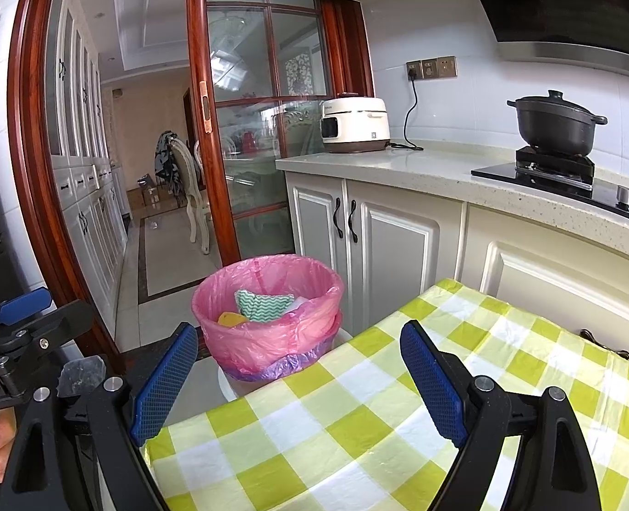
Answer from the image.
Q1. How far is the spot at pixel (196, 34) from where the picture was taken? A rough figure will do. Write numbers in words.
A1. eighty centimetres

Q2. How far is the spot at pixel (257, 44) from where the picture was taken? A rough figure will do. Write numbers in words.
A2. ninety-nine centimetres

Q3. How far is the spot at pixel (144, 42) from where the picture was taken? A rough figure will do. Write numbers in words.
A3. two hundred fifty-seven centimetres

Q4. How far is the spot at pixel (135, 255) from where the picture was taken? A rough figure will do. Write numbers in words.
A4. two hundred fifty-two centimetres

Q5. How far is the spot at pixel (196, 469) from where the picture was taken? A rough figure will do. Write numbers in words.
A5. twenty-three centimetres

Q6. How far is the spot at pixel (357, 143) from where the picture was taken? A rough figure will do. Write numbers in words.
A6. one hundred one centimetres

